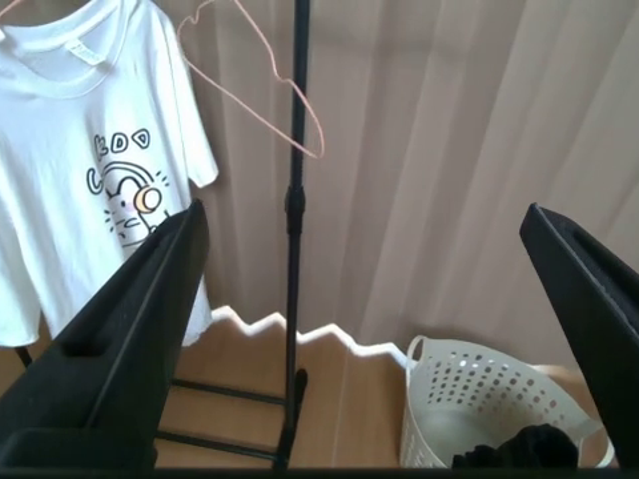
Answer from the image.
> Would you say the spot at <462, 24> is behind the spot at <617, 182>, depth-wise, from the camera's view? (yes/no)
no
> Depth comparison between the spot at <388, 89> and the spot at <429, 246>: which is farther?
spot at <429, 246>
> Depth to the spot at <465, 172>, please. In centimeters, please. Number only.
103.0
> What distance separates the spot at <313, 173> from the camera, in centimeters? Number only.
108.1
